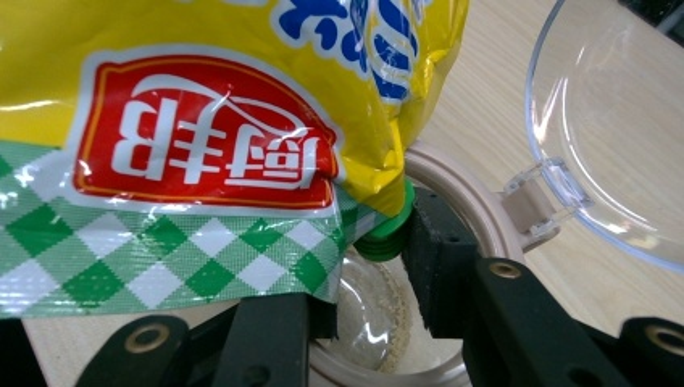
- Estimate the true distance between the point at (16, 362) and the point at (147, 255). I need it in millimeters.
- 136 mm
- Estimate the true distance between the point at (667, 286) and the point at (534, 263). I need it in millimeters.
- 92 mm
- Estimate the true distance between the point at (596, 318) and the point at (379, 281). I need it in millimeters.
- 130 mm
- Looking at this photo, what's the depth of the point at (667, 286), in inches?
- 8.7 in
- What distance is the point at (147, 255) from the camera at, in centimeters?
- 6.4 cm
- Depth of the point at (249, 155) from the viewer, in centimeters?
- 7.0 cm
